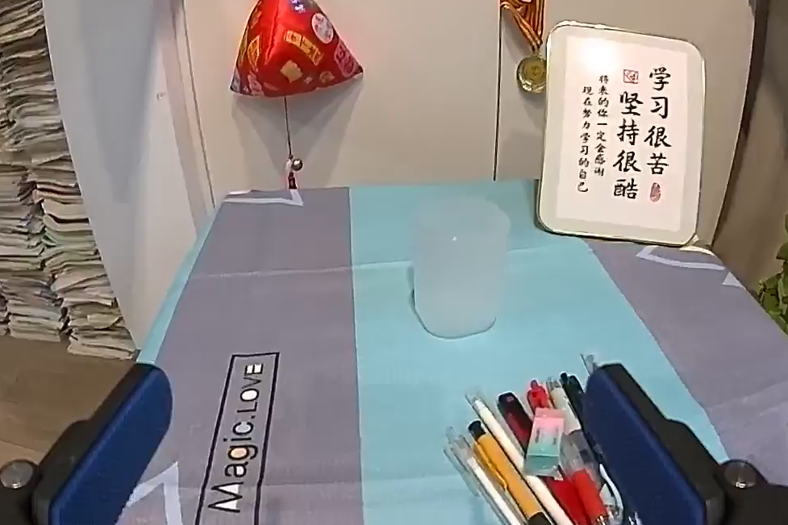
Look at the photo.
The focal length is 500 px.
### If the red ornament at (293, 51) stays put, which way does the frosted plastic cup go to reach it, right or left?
Left

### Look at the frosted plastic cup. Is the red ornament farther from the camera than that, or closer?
Farther

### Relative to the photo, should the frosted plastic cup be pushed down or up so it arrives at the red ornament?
Up

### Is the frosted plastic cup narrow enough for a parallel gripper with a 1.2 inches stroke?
Nope

